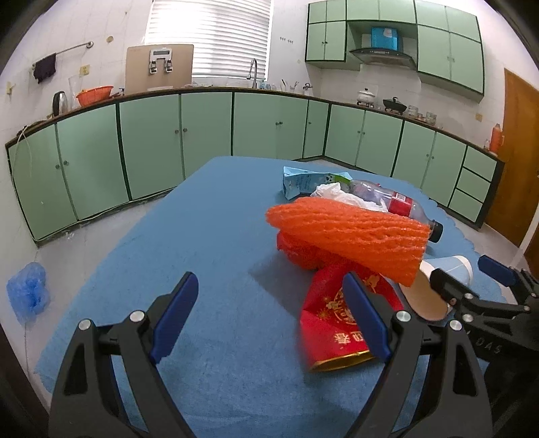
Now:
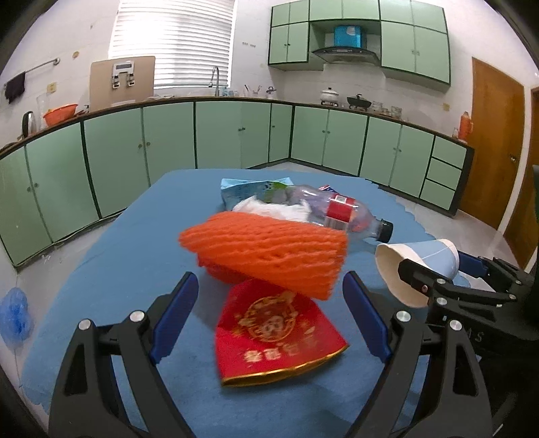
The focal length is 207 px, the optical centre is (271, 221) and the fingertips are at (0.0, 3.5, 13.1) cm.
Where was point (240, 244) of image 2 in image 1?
[339, 223]
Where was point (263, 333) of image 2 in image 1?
[348, 316]
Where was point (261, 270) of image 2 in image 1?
[360, 249]
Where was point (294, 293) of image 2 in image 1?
[379, 278]
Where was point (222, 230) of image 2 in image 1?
[318, 209]
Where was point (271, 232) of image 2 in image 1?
[369, 216]
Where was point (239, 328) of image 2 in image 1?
[326, 311]
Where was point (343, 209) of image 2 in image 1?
[403, 207]
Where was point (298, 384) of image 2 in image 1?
[375, 367]
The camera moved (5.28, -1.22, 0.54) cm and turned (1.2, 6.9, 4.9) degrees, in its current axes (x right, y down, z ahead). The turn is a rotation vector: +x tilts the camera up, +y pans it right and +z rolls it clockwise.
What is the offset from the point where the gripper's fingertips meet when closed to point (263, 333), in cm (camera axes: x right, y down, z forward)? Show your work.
Same point in image 1: (348, 316)
Lens distortion: too large to triangulate
Depth by eye ≈ 13.5 cm
Right of the camera ≈ -0.5 cm
Down from the camera ≈ 8.1 cm
From the fingertips = (right, down, depth) − fingertips = (-0.5, 8.1, 13.5) − (0.0, 3.5, 13.1) = (-0.5, 4.6, 0.4) cm
Between the fingers? no
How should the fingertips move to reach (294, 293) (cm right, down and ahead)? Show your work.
Same point in image 1: (379, 278)
Lens distortion: too large to triangulate
Depth by eye ≈ 14.5 cm
Right of the camera ≈ 1.7 cm
Down from the camera ≈ 5.3 cm
From the fingertips = (right, down, depth) − fingertips = (1.7, 5.3, 14.5) − (0.0, 3.5, 13.1) = (1.7, 1.8, 1.4) cm
Between the fingers? no
